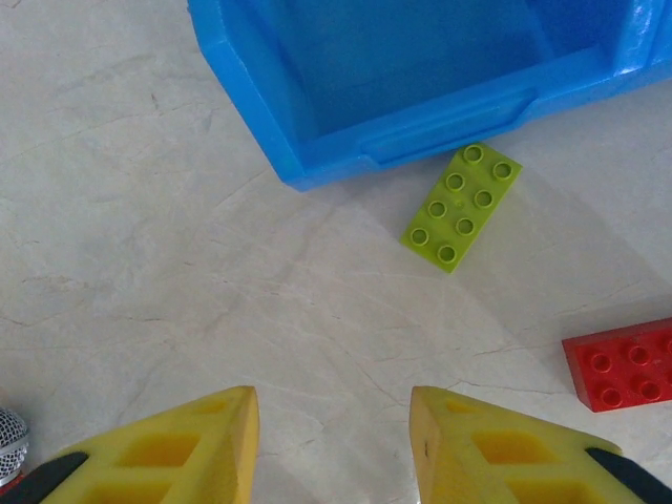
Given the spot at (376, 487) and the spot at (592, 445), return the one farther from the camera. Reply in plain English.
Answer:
I think the spot at (376, 487).
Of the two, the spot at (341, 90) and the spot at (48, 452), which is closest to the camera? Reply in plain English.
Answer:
The spot at (341, 90) is in front.
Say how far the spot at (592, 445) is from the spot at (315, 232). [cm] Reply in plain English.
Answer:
~18.8 centimeters
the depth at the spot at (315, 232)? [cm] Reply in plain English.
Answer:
Estimated at 24.0 centimeters.
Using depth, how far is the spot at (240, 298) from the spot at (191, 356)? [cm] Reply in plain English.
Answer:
roughly 4.9 centimeters
